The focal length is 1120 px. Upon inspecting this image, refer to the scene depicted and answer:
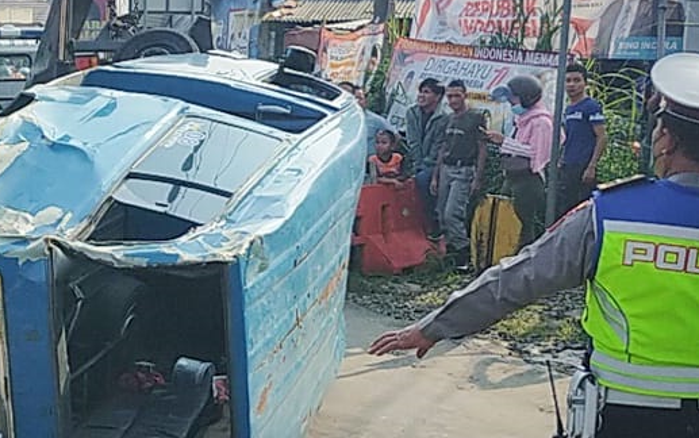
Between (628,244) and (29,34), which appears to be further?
(29,34)

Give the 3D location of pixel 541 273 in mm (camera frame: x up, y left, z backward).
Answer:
(-153, -527, -3190)

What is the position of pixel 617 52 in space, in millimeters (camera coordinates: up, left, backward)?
(1478, -2350, -10339)

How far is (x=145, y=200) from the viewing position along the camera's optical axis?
5.32 meters

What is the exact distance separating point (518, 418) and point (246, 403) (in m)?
2.74

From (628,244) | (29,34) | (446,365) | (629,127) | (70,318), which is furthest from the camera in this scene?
(29,34)

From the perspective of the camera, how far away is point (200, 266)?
12.6 feet

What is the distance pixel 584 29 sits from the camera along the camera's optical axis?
10698 mm

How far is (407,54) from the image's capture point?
12.3 meters

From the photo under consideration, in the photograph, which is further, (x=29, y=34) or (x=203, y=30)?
(x=29, y=34)

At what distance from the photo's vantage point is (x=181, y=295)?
586 cm

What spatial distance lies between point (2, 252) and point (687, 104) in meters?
2.17

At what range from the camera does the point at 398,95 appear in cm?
1243

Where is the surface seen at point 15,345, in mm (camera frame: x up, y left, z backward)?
(-428, 1129, -3687)

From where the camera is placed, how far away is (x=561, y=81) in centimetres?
839

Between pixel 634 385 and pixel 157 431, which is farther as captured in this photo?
pixel 157 431

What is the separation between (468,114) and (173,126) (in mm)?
4610

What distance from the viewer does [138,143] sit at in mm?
5326

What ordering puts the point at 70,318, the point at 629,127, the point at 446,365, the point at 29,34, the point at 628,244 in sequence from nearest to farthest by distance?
the point at 628,244 < the point at 70,318 < the point at 446,365 < the point at 629,127 < the point at 29,34

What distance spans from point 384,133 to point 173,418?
210 inches

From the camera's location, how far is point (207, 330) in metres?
5.83

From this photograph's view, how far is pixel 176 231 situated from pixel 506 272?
2.52 meters

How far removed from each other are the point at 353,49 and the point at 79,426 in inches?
428
